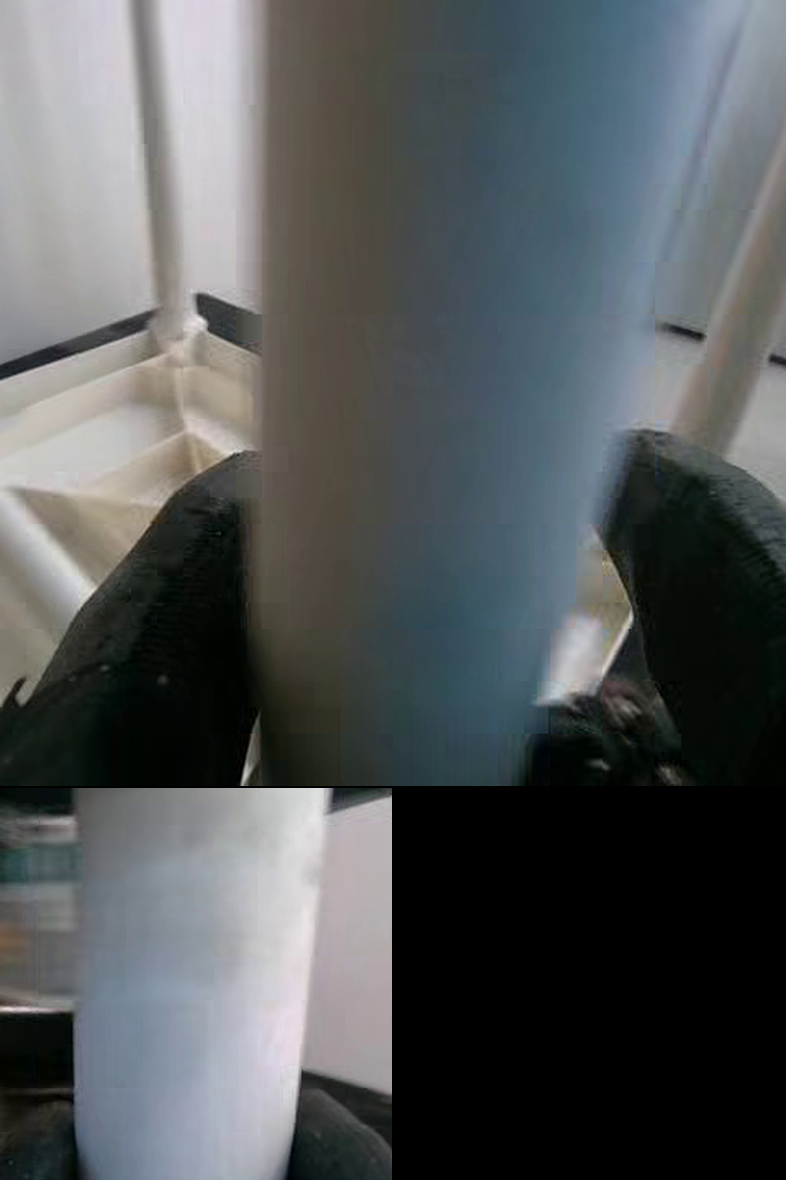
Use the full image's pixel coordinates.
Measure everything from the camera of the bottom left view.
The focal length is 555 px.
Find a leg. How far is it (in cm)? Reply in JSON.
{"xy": [189, 1012], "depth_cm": 6.6}
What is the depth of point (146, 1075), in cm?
6.9
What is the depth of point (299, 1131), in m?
0.08
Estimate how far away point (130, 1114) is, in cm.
7.1
